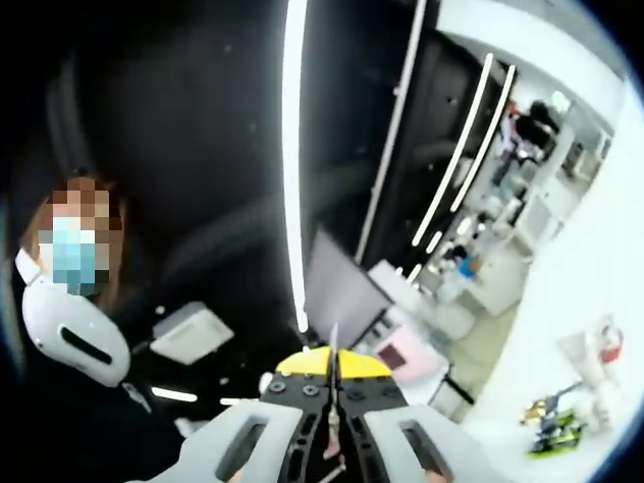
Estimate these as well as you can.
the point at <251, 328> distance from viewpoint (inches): 133
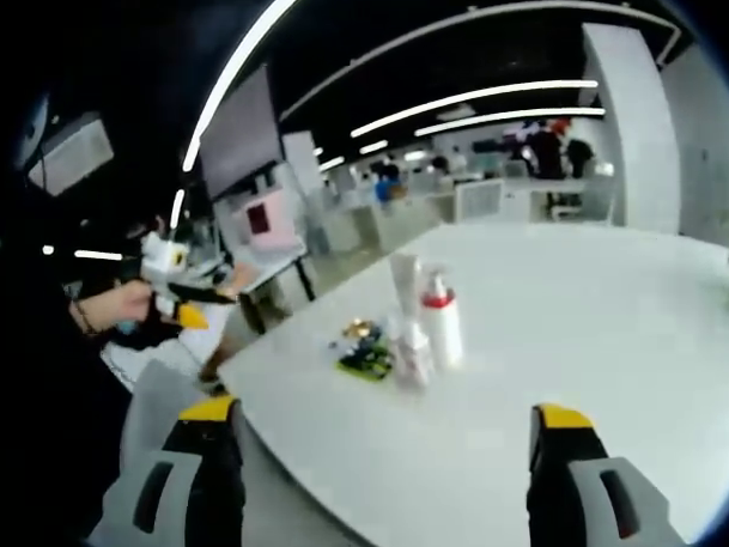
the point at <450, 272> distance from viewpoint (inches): 27
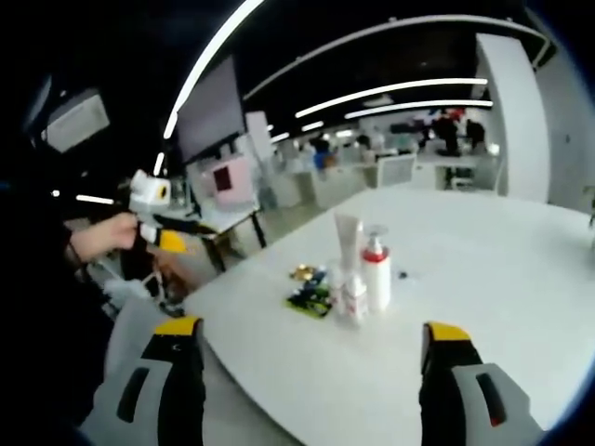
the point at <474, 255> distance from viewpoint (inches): 15
